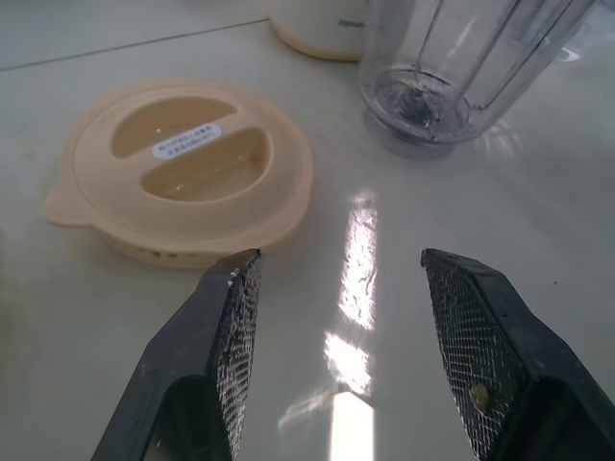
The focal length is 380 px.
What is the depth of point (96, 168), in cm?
19.1
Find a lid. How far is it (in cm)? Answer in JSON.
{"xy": [178, 165], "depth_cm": 20.3}
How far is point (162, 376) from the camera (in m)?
0.059
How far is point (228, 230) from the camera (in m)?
0.187
